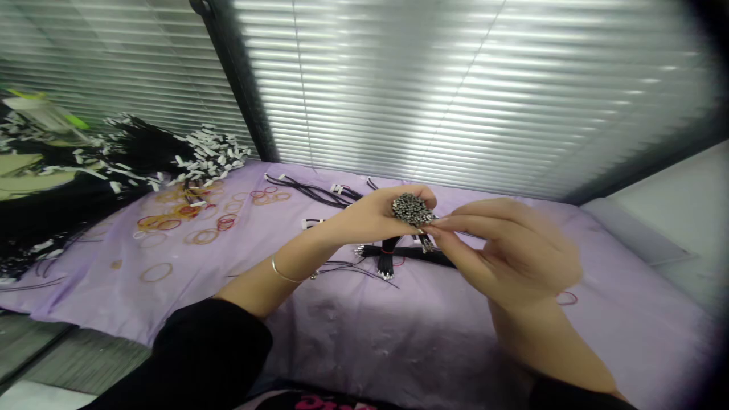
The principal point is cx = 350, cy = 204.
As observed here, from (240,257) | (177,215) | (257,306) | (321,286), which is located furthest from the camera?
(177,215)

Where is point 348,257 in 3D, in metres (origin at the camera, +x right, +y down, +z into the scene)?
(-0.004, 0.141, 0.358)

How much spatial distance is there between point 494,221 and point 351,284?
287 mm

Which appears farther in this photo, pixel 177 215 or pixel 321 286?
pixel 177 215

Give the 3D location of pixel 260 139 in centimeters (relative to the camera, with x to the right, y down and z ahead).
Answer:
(-28.8, -27.7, 57.8)

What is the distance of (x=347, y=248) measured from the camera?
37.8 cm

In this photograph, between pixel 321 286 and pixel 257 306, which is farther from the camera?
pixel 321 286

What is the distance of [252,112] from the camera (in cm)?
51.0

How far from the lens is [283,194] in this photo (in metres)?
0.51

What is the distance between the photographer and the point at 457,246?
128 mm

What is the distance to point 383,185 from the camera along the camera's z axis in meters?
0.58

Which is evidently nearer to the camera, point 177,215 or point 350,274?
point 350,274

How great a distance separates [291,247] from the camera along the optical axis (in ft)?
0.63

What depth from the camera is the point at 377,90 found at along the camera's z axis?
1.451 feet

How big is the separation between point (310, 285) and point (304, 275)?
13.5 centimetres

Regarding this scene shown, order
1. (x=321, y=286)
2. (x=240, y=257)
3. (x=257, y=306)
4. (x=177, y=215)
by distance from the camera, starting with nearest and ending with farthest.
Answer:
1. (x=257, y=306)
2. (x=321, y=286)
3. (x=240, y=257)
4. (x=177, y=215)

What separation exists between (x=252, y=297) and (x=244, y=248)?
0.19 metres

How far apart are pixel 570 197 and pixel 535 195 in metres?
0.11

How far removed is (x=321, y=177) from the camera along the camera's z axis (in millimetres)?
577

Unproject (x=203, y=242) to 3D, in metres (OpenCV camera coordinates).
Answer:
(-0.304, 0.105, 0.371)

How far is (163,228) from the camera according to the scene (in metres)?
0.40

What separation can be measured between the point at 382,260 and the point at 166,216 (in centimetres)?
51.4

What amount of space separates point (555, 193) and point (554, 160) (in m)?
0.20
